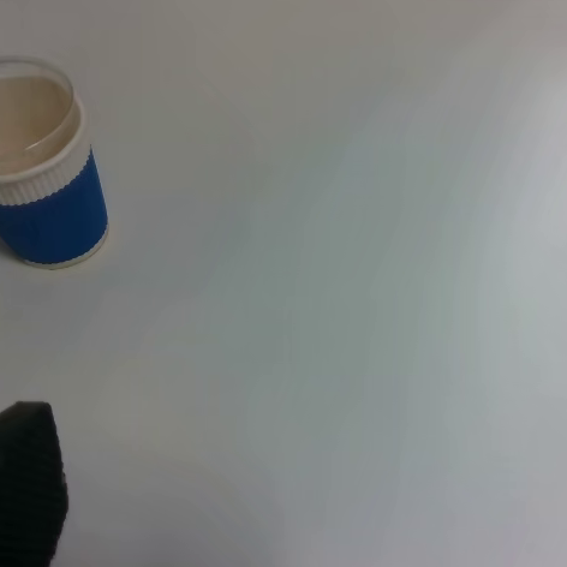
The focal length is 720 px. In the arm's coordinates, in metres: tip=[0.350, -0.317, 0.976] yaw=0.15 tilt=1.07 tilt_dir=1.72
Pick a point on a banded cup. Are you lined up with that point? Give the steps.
Banded cup: at (34, 169)
Spot straight below the gripper: below the image
Offset right in the image ≈ -0.150 m
Offset up in the image ≈ 0.209 m
Image right, in the arm's axes = (cos(yaw), sin(yaw)) = (cos(0.15), sin(0.15)) = (0.989, 0.149)
Image up, in the arm's axes = (-sin(yaw), cos(yaw)) = (-0.149, 0.989)
Move = offset right × image right + offset up × image up = -0.150 × (0.989, 0.149) + 0.209 × (-0.149, 0.989) = (-0.179, 0.184) m
Target = tip + move = (0.350, -0.317) + (-0.179, 0.184) = (0.171, -0.133) m
Length of the move = √((-0.179)² + 0.184²) = 0.257 m
Lined up (within 0.02 m)? 0.257 ≥ 0.02, so no
